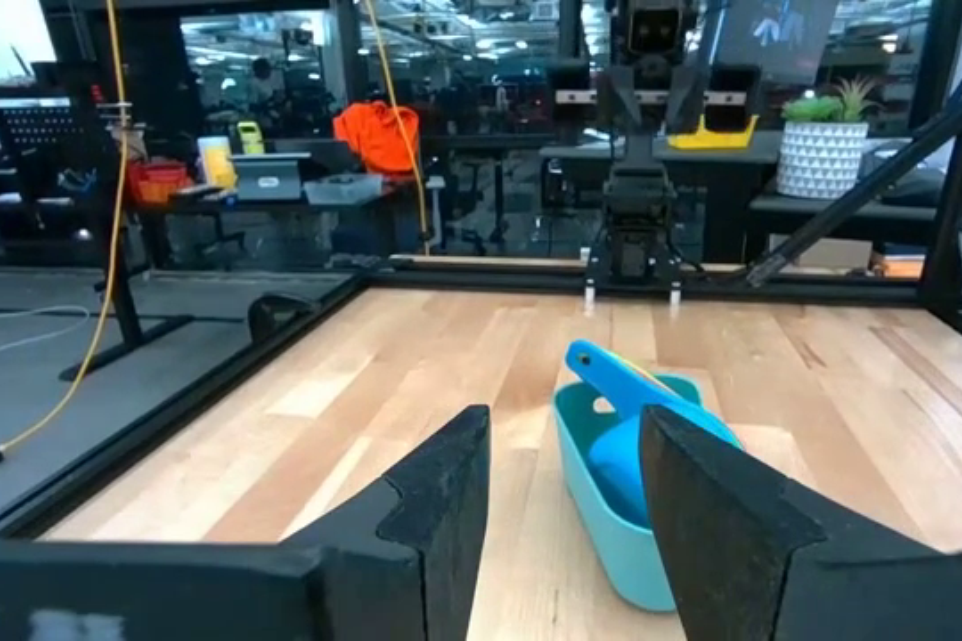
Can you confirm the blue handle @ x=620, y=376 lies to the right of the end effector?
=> yes
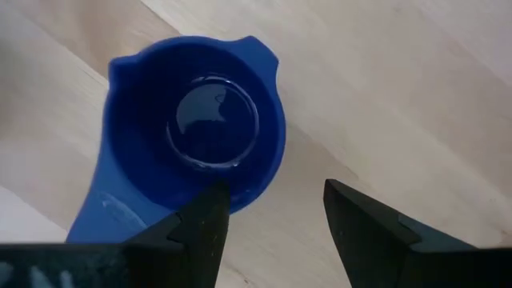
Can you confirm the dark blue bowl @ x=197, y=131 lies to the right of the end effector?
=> no
